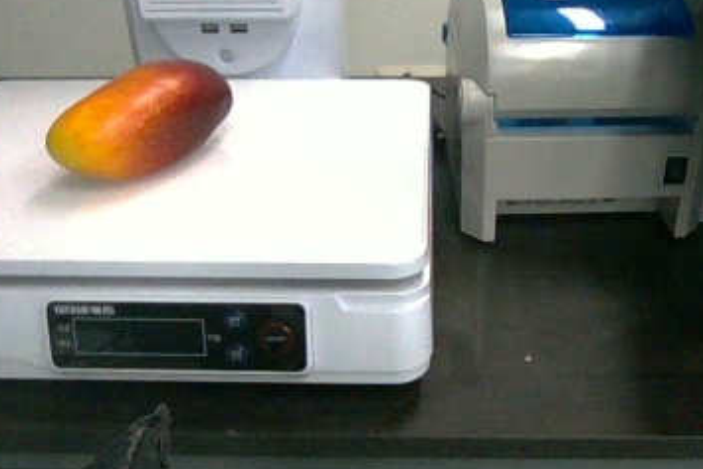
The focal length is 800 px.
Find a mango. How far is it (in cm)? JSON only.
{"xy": [135, 125], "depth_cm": 44.4}
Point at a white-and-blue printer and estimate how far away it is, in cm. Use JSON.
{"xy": [581, 62], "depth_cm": 51.8}
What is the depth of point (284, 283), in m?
0.393
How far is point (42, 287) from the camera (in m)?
0.396
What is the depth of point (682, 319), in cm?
50.2
